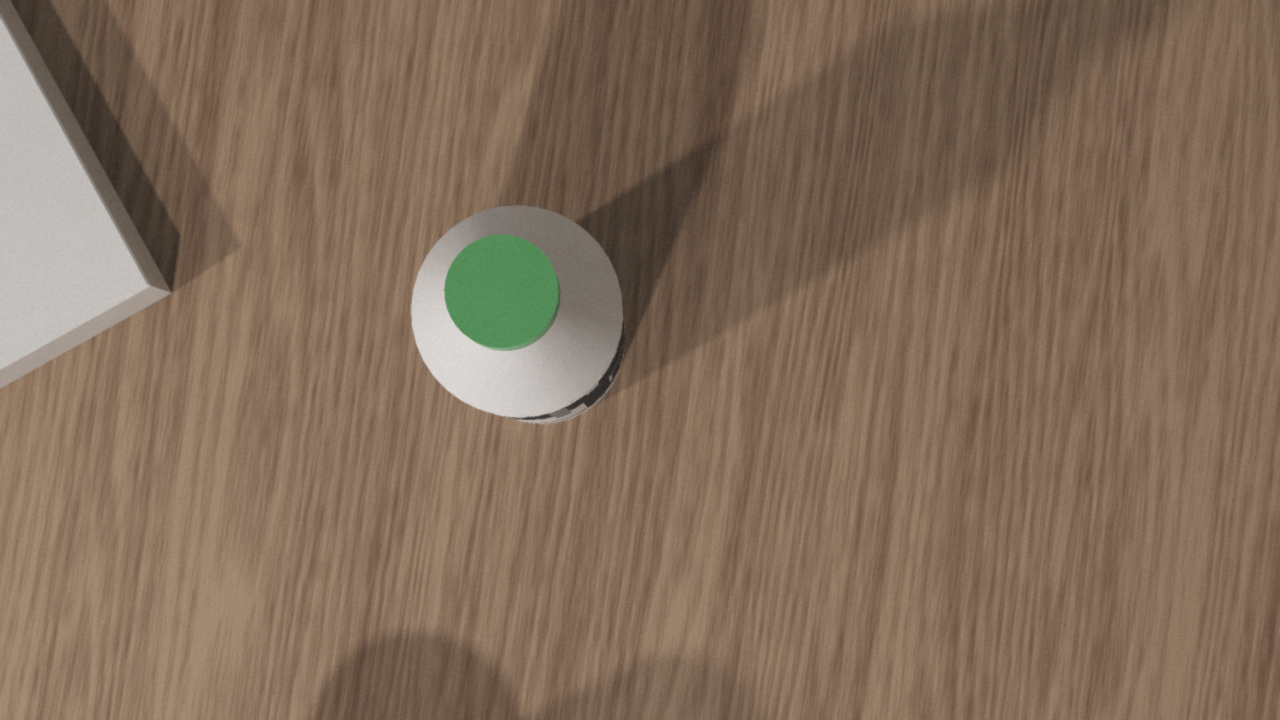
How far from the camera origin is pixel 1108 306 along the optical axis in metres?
0.602

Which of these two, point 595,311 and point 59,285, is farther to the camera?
point 59,285

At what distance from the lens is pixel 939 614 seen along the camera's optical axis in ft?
1.953

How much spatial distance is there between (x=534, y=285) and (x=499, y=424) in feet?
0.615

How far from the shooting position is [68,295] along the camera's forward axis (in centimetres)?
57.4

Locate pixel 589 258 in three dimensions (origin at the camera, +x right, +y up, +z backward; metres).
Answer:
(-0.015, 0.030, -0.464)

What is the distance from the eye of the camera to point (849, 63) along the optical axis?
60.7 cm

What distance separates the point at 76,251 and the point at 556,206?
0.175 metres

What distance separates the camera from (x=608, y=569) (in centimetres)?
59.6

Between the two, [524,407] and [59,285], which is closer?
[524,407]

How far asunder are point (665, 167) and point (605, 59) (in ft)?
0.155

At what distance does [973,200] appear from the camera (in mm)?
604

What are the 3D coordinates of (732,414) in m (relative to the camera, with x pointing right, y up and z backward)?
(0.035, -0.021, -0.599)

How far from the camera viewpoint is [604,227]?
603 millimetres

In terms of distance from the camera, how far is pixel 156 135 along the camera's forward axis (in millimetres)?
605

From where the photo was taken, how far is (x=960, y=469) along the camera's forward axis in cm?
59.8

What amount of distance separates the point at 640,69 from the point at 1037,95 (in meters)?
0.152

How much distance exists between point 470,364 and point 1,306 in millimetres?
220

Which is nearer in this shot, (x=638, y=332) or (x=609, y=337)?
(x=609, y=337)

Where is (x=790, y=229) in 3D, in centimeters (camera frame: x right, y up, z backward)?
(5.7, 4.9, -60.4)

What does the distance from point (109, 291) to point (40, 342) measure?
0.100 feet
